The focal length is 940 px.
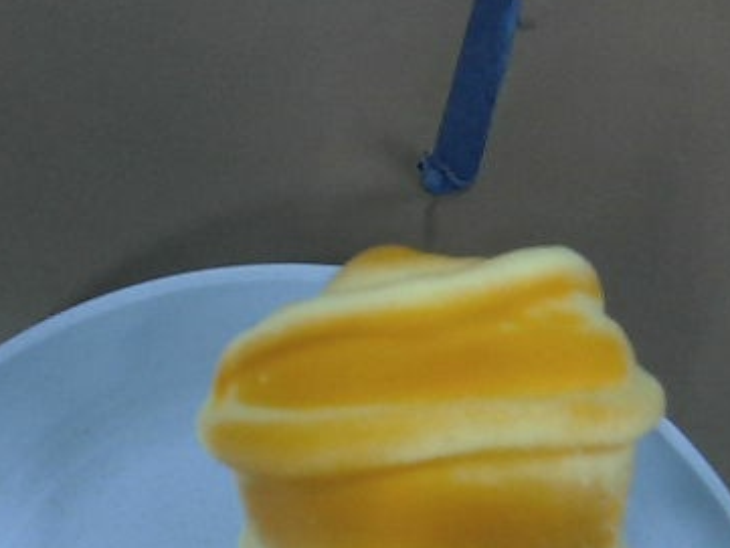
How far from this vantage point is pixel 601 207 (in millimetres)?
196

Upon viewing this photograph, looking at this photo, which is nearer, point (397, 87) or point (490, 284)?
point (490, 284)

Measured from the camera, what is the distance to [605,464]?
0.122 metres

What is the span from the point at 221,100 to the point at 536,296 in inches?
3.70

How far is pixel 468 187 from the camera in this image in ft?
0.642

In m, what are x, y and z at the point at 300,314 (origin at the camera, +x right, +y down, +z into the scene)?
(-0.009, 0.006, 0.128)

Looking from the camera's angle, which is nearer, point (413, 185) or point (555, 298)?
point (555, 298)

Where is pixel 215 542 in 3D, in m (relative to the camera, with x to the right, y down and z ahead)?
(-0.032, 0.057, 0.196)

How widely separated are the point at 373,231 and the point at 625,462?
0.280ft

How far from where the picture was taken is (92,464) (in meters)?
0.192

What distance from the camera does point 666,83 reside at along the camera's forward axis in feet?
0.644

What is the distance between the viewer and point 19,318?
0.197m

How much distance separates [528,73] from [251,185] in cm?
6.1

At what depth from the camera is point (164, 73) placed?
196 mm

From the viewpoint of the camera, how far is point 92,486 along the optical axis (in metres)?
0.193

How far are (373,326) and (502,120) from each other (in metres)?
0.084

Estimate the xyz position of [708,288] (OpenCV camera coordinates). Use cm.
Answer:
(7.1, 0.3, 19.7)

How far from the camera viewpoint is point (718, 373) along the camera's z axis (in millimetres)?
197

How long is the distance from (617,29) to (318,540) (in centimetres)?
12.8

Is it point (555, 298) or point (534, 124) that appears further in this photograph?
point (534, 124)

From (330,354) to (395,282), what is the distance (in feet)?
0.052
